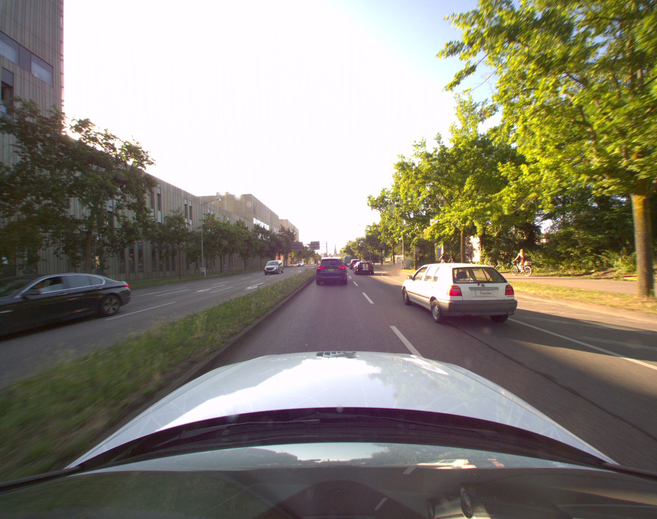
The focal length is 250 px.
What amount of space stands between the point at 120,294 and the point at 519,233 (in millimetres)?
28568

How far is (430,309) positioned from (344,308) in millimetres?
2651

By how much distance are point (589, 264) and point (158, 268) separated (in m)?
42.9

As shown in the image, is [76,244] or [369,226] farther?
[369,226]

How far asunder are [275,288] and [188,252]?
28.1 m

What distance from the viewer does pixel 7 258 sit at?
45.6ft

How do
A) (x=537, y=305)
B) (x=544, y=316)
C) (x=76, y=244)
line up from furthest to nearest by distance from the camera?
(x=76, y=244), (x=537, y=305), (x=544, y=316)

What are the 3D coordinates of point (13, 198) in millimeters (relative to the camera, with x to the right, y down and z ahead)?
(-18195, -3357, 13975)

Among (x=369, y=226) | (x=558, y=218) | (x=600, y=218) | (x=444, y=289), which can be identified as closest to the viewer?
(x=444, y=289)

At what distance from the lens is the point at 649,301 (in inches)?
266

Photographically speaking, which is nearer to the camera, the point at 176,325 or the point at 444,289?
the point at 176,325

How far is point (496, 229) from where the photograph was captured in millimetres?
26976

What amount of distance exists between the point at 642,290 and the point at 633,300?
290 cm

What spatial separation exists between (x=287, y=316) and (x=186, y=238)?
24.8 meters

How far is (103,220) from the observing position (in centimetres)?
1642

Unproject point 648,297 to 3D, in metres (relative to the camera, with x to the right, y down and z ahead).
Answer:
(8.81, 1.10, 6.86)

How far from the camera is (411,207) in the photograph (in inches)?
885

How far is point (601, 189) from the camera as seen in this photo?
7.30 m

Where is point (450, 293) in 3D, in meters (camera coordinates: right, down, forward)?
(2.50, 0.75, 5.23)

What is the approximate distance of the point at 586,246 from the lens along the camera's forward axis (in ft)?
46.4

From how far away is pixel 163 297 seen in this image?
12190 mm

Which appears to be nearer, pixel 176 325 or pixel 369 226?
pixel 176 325

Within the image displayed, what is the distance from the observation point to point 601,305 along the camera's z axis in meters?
6.91
